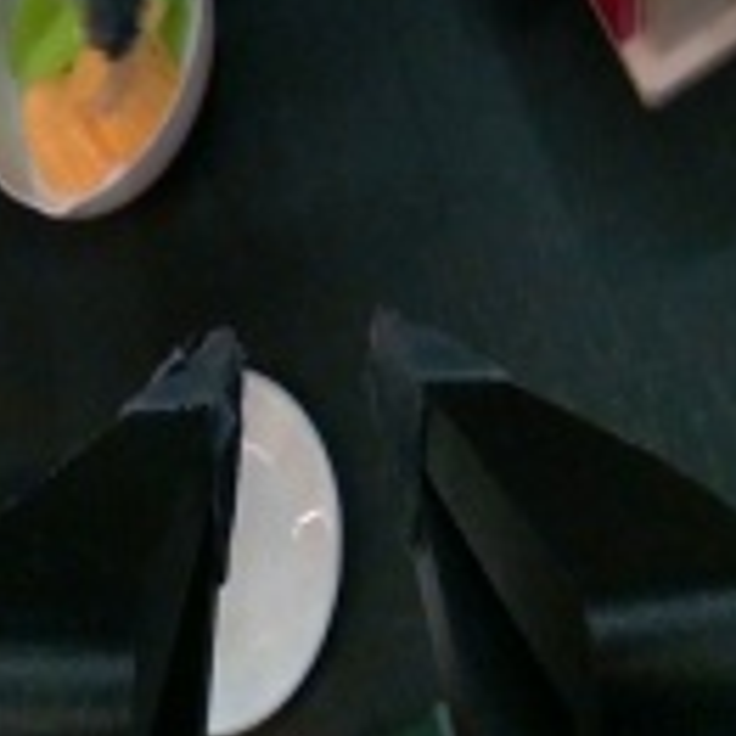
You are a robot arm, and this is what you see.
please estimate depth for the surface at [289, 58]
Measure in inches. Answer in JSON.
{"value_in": 14.9}

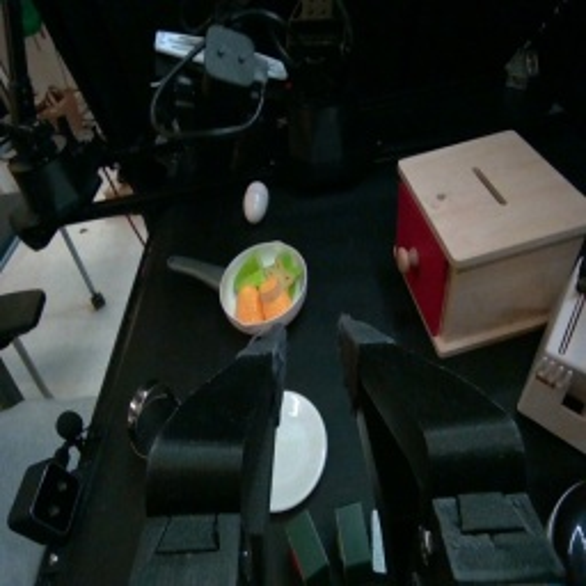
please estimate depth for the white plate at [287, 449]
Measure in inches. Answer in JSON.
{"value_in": 14.0}

